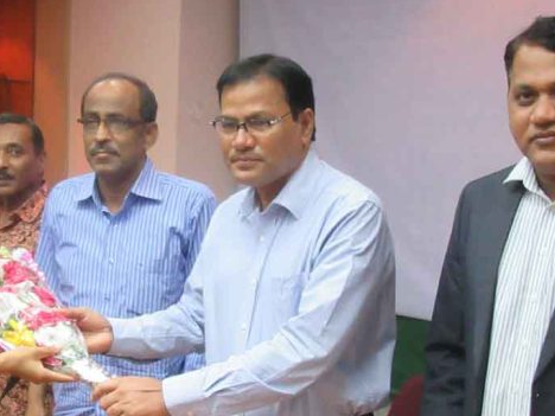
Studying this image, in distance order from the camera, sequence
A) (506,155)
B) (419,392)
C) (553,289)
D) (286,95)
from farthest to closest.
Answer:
(506,155)
(419,392)
(286,95)
(553,289)

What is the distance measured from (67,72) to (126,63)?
1.70 feet

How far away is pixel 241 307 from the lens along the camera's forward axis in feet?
7.17

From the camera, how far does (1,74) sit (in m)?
5.83

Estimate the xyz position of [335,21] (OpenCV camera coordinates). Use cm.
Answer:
(25, -82, 464)

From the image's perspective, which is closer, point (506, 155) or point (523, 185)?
point (523, 185)

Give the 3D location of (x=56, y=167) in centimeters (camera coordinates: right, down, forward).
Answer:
(-119, -22, 551)

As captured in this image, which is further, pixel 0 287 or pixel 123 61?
pixel 123 61

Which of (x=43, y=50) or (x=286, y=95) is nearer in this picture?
(x=286, y=95)

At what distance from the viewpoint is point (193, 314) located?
2.43 metres

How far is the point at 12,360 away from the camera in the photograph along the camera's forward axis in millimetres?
2040

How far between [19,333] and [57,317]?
94 millimetres

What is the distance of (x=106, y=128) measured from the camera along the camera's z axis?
2.66 m

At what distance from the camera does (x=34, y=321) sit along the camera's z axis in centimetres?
212

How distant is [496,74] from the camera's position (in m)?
4.05

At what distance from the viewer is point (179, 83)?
4866 mm

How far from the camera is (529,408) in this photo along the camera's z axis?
1.79 metres

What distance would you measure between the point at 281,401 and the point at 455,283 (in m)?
0.41

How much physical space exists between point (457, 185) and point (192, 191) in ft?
5.75

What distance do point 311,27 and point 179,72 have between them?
2.14 feet

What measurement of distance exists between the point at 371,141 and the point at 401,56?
0.38 meters

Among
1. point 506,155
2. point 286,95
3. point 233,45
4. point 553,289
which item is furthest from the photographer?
point 233,45

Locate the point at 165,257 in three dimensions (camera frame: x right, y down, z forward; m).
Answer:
(-0.29, 0.13, 2.64)
